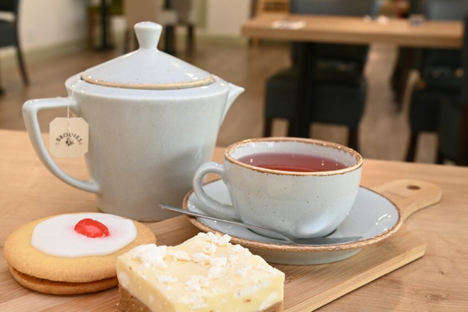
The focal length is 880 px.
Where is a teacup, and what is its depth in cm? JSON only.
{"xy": [284, 186], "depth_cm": 65.1}
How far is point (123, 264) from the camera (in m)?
0.590
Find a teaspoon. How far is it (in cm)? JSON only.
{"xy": [275, 233], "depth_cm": 67.2}
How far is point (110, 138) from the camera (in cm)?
71.8
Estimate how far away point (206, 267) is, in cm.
58.5
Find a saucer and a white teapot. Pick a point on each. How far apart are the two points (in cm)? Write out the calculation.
Saucer: pixel (279, 251), depth ≈ 65.5 cm
White teapot: pixel (140, 126), depth ≈ 71.0 cm
Difference across the image ≈ 14.5 cm
Depth difference = 71.0 − 65.5 = 5.5 cm
Distance = √(difference across the image² + depth difference²) = √(14.5² + 5.5²) = 15.5 cm
